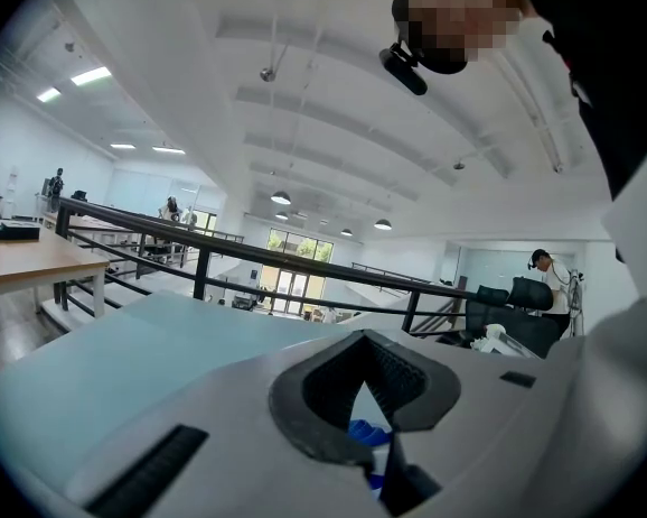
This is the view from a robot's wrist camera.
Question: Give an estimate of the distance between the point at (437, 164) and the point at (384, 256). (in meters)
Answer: Straight line: 3.605 meters.

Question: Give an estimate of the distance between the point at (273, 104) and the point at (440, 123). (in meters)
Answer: Straight line: 3.197 meters.

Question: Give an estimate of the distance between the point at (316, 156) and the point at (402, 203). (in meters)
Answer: Straight line: 3.490 meters.

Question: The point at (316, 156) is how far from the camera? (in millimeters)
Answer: About 4150 millimeters from the camera.

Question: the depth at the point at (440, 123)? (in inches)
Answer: About 82.8 inches.

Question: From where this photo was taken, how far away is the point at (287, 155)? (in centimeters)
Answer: Close to 416.2 centimeters.

